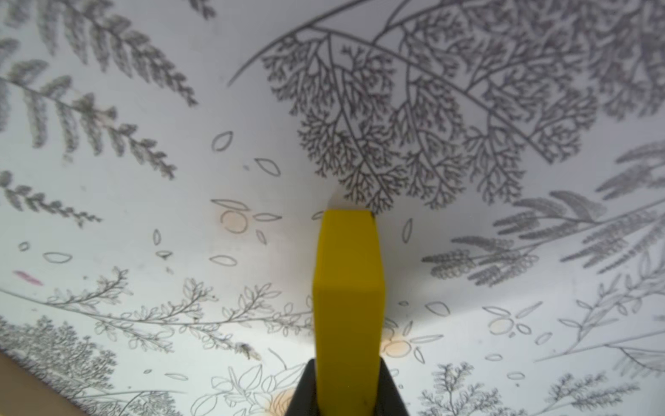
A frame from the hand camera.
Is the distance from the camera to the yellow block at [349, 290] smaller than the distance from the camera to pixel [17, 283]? Yes.
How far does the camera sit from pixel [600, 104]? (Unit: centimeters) Roughly 6.6 cm from the viewpoint.
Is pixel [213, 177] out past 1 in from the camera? Yes.
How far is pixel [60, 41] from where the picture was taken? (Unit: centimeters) I'd estimate 6.6 cm.
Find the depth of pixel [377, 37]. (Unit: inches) Around 2.5 in.
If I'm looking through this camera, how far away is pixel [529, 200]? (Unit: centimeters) 7.8 cm or so.
